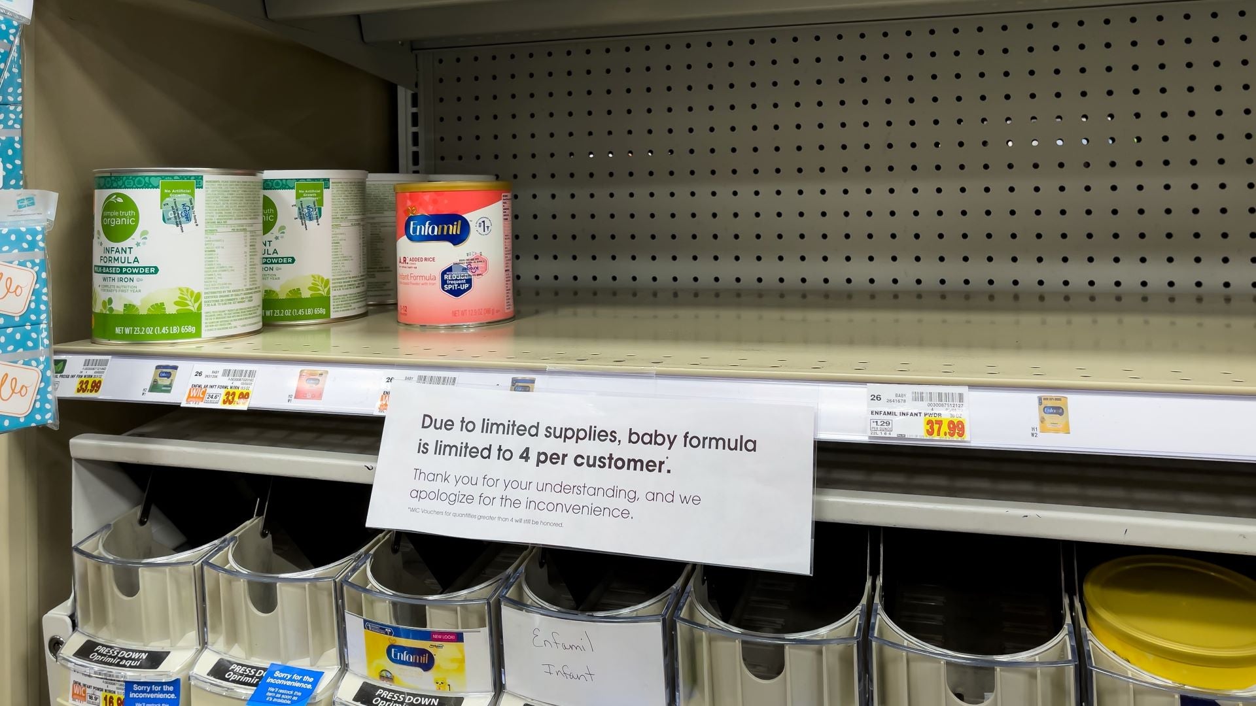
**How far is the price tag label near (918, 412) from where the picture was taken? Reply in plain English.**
0.757 m or so.

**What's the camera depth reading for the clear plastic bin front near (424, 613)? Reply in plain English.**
It's roughly 0.878 m from the lens.

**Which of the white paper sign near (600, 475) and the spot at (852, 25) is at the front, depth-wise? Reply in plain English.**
Going with the white paper sign near (600, 475).

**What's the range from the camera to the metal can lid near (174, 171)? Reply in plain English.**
About 0.915 m.

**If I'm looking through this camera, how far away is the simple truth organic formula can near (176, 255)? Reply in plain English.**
Its depth is about 0.922 m.

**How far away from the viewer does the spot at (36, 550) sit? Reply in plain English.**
That's 0.979 m.

